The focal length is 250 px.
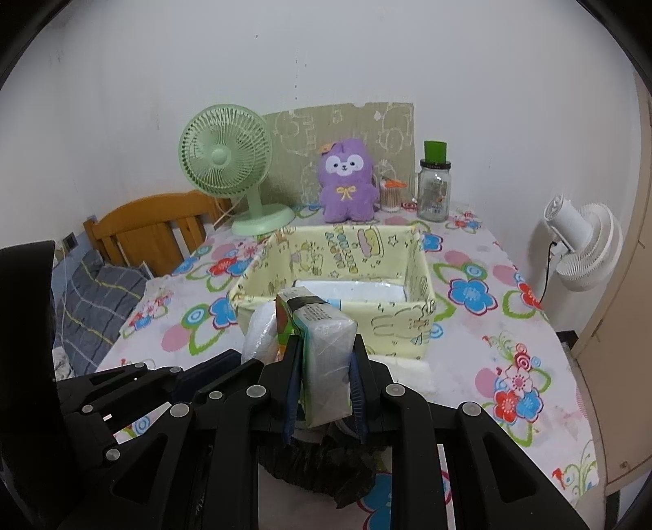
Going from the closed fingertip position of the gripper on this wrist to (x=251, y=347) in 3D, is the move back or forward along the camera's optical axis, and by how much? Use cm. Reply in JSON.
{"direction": "forward", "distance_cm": 3.5}

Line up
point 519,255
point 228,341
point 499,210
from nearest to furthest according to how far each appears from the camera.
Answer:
point 228,341 < point 499,210 < point 519,255

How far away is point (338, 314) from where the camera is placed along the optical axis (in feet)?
0.355

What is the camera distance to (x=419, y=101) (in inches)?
19.10

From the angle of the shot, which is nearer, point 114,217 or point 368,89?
point 368,89

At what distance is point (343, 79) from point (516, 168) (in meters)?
0.540

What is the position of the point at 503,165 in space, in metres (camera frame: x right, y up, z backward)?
(0.511, 0.324, -0.525)

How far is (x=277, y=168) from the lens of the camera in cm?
65.7

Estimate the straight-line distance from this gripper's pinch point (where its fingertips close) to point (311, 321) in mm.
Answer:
33

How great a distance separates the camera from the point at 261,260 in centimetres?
29.4

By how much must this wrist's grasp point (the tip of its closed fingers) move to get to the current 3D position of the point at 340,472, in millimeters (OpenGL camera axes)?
(11, -105, -15)

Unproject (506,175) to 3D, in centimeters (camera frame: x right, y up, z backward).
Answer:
(52.9, 30.2, -53.8)

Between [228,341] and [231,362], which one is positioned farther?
[228,341]

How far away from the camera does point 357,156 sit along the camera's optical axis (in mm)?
547

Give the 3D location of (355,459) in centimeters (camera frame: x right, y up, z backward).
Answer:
(2.3, -13.6, -15.3)

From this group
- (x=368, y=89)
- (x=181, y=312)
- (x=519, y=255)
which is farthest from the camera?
(x=519, y=255)

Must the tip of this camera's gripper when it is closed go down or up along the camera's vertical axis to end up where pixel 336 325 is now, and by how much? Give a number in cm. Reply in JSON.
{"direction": "up", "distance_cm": 1.8}

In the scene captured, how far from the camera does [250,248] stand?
526mm

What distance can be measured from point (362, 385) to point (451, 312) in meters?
0.276

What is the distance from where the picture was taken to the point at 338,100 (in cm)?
52.1

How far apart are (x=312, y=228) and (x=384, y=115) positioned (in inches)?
16.94

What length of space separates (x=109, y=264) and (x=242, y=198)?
0.787 meters

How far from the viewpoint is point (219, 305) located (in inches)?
14.99

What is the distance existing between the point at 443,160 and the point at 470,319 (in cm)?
35.4

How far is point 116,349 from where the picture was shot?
1.022 ft

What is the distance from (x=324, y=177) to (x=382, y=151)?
0.591 ft
